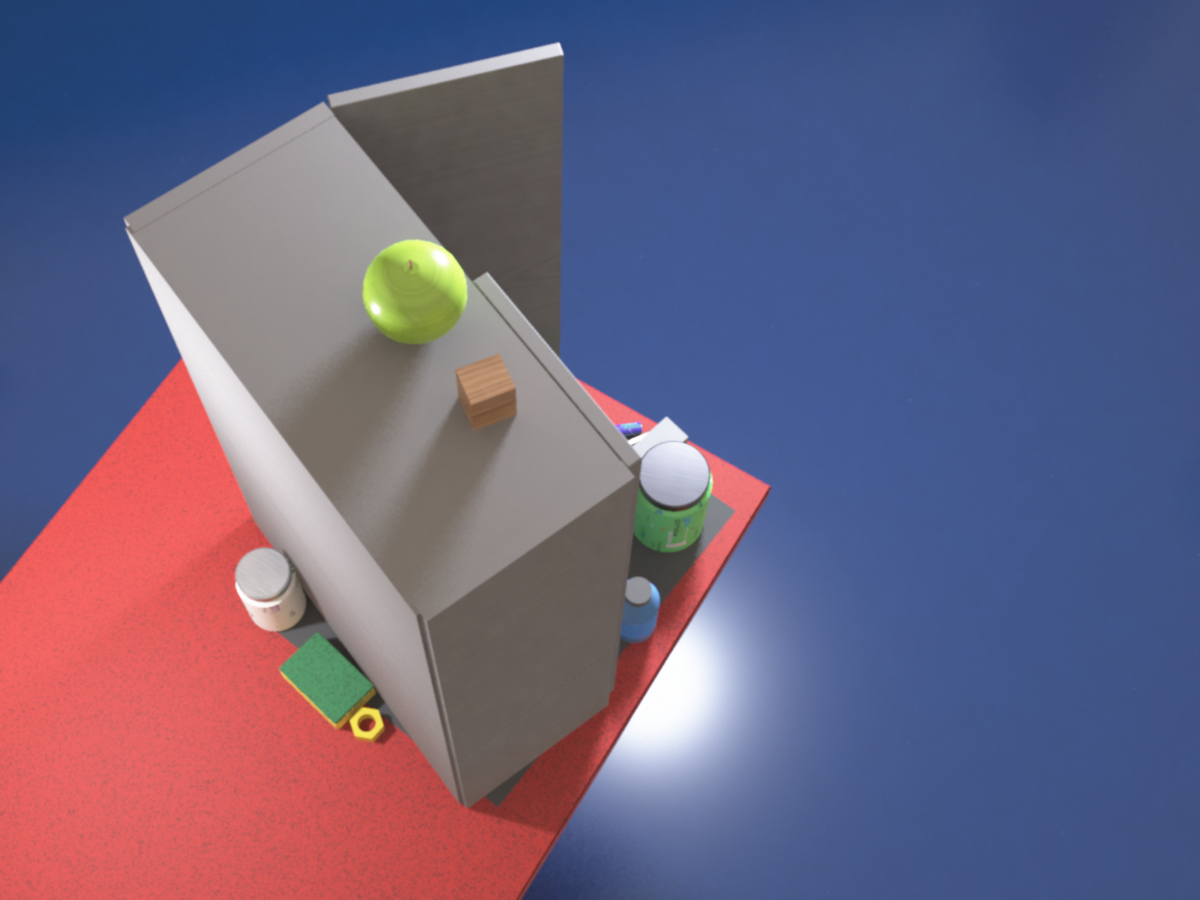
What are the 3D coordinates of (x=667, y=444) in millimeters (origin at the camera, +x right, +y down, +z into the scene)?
(74, -6, 1822)

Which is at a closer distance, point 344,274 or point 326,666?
point 344,274

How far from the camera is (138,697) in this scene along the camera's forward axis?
1827 mm

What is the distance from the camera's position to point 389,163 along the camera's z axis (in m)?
1.479

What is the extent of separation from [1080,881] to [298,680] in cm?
136.9

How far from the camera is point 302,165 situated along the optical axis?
1360 millimetres

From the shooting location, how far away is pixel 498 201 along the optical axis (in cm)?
158.8

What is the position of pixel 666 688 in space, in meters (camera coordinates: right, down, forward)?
(0.107, 0.383, 2.667)

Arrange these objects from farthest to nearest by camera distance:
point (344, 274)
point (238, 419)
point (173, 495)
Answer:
point (173, 495) → point (238, 419) → point (344, 274)

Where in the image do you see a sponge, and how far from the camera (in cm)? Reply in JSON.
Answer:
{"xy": [327, 680], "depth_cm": 181.1}

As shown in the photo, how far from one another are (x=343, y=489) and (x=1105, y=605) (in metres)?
1.833

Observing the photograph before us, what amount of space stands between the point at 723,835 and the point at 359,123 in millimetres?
1505

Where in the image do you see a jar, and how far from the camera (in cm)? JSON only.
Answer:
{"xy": [672, 496], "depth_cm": 179.7}

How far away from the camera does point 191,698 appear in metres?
1.828

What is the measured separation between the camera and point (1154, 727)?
266.2 cm

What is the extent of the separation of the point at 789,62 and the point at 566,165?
1.604ft

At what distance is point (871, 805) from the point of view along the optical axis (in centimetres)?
259.9

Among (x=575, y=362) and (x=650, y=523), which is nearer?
(x=650, y=523)

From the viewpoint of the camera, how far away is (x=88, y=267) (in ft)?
9.692
